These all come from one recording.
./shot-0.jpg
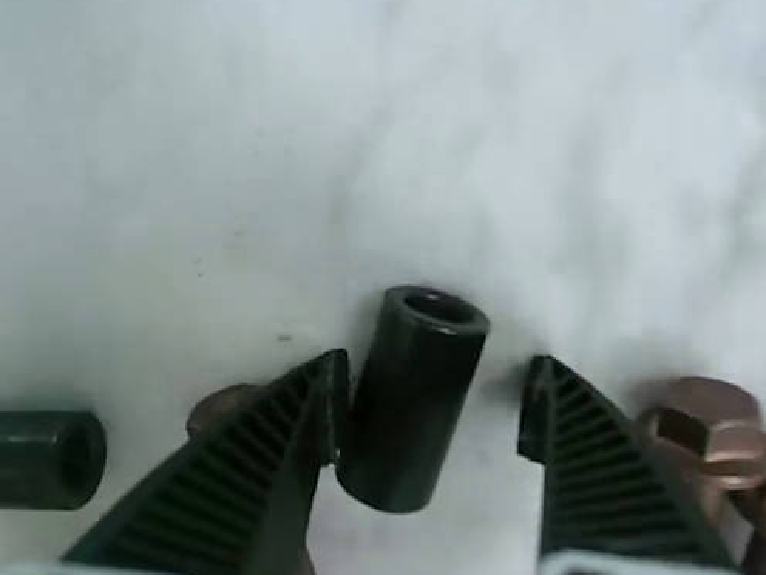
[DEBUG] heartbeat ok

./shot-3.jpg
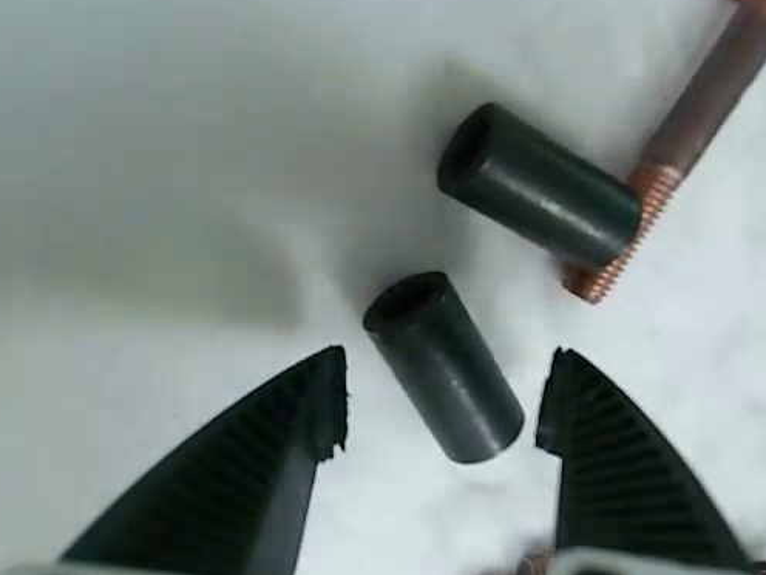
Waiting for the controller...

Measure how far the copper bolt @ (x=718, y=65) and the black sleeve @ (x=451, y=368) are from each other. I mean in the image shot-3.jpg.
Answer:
3.4 in.
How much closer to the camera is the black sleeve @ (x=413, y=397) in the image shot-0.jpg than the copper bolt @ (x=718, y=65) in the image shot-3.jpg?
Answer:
0.9 in.
